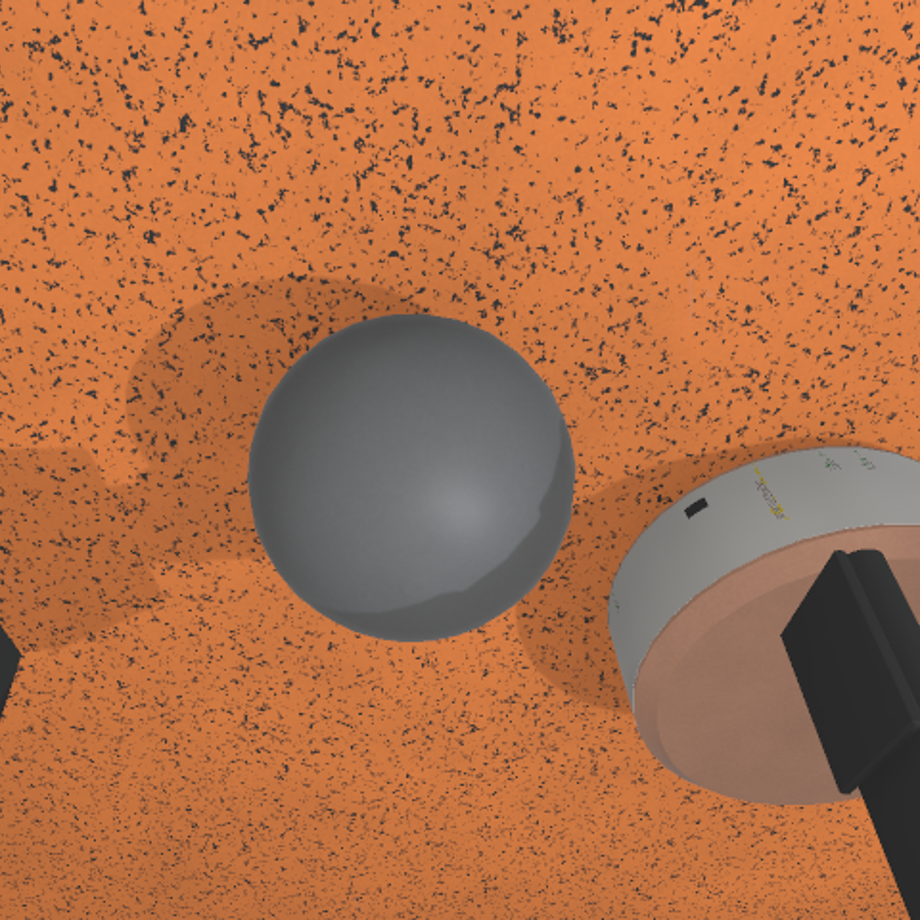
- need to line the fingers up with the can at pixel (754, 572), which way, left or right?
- Right
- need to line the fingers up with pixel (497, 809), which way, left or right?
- Right
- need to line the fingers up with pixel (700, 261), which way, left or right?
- Right
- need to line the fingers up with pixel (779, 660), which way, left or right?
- Right
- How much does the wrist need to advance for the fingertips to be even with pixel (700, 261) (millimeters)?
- 70 millimeters
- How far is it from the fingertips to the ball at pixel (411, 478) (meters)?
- 0.019 meters
